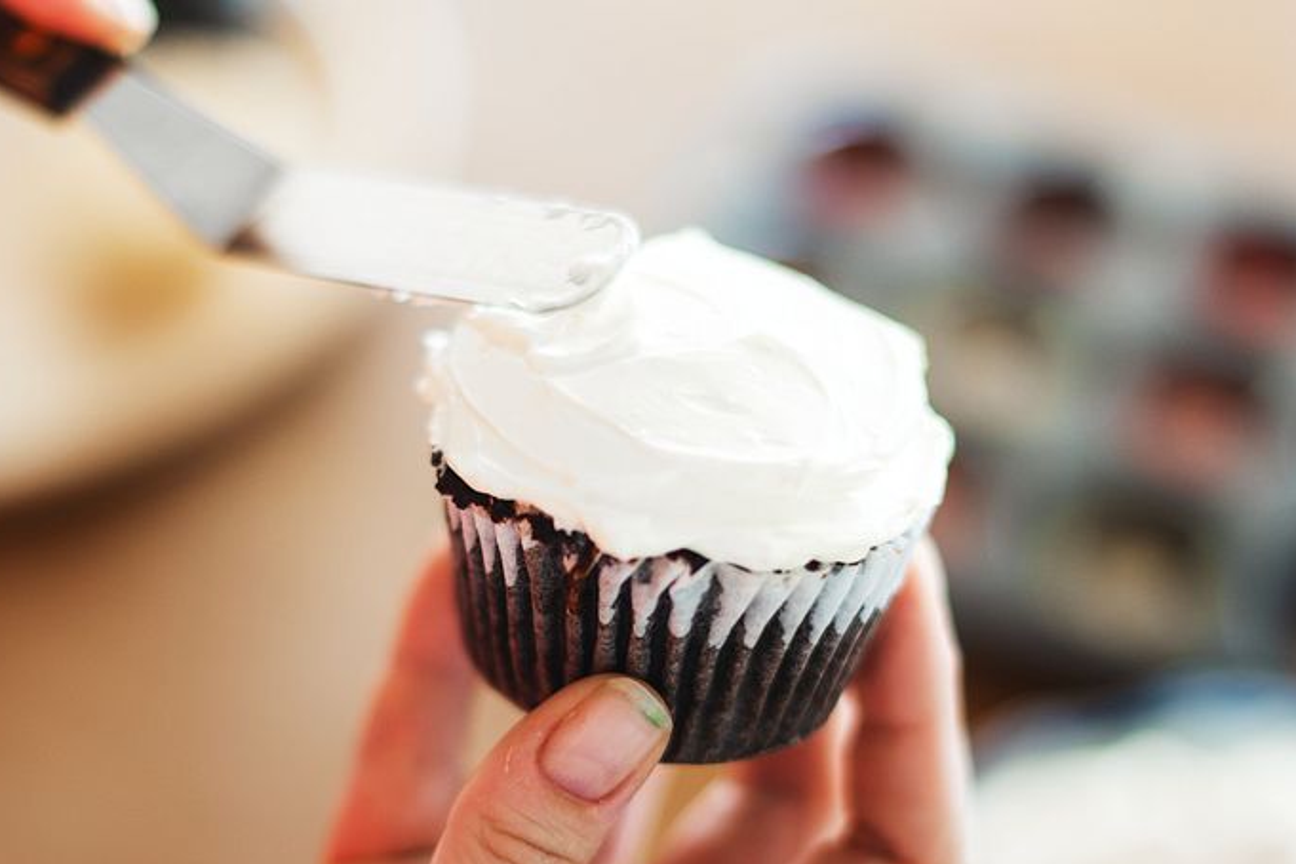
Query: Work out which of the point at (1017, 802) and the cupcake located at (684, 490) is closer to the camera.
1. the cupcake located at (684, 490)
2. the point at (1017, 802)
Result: 1
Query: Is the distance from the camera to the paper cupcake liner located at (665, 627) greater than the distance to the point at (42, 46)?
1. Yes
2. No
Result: 2
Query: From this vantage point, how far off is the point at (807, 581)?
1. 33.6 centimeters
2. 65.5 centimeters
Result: 1
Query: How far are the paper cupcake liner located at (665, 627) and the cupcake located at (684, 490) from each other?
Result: 2.3 centimeters
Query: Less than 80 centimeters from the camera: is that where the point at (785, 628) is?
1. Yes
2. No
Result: 1
